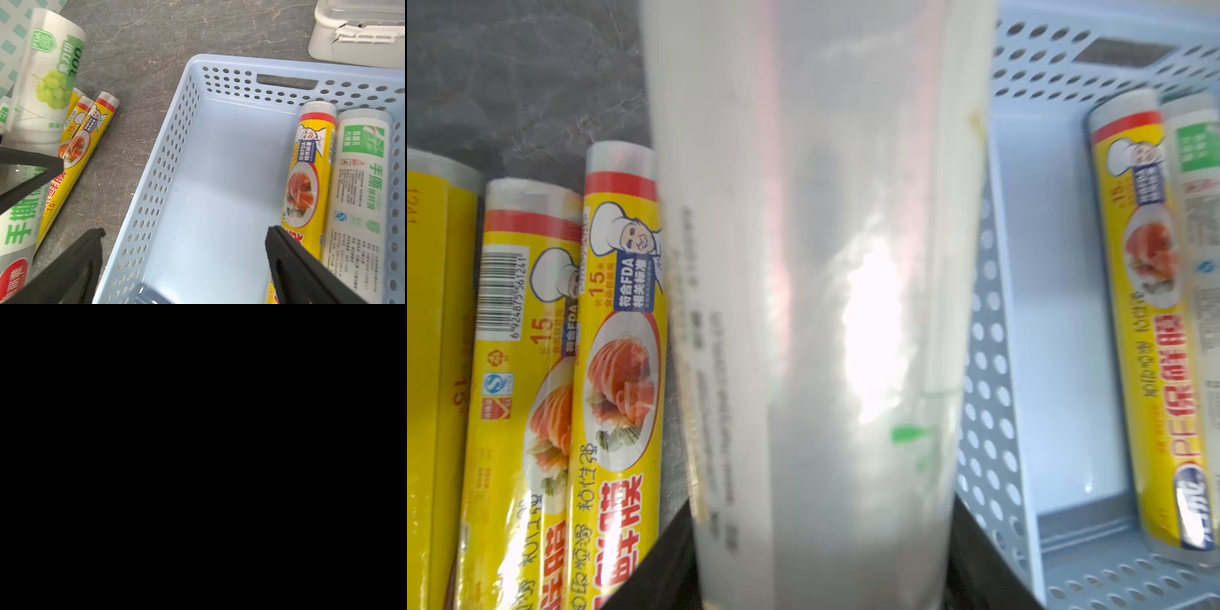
(1) Do the fingers need to come up or go down in the wrist cam's view to aim at the green grape label at pixel (x=46, y=78)?
Solution: Go up.
(2) Does the green grape label at pixel (x=46, y=78) lie on the left-hand or right-hand side of the gripper?
Solution: The answer is left.
(3) How much approach distance remains between the fingertips and the green grape label at pixel (x=46, y=78)?
Solution: 10.2 centimetres or so.
(4) Sideways move to line up with the yellow roll at pixel (x=305, y=183), please.
Solution: My estimate is 13.6 centimetres right.
(5) How far is the yellow roll at pixel (x=305, y=183) in front of your fingers, counting only the gripper's forward direction?
Solution: That'd be 10.2 centimetres.
